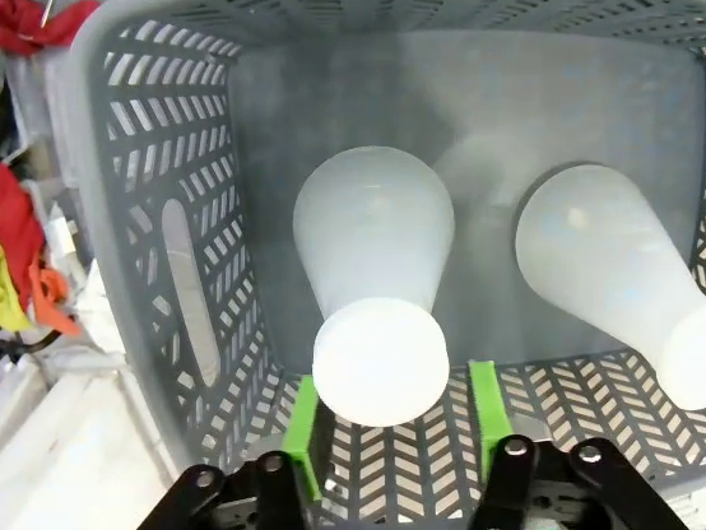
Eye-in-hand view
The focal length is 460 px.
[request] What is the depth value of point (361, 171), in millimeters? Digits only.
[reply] 215
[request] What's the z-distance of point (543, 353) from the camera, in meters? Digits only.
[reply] 0.282
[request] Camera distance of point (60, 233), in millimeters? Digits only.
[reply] 1073
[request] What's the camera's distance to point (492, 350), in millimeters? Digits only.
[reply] 282
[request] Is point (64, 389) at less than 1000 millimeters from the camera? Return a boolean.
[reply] False
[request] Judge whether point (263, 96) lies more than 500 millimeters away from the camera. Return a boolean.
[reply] False
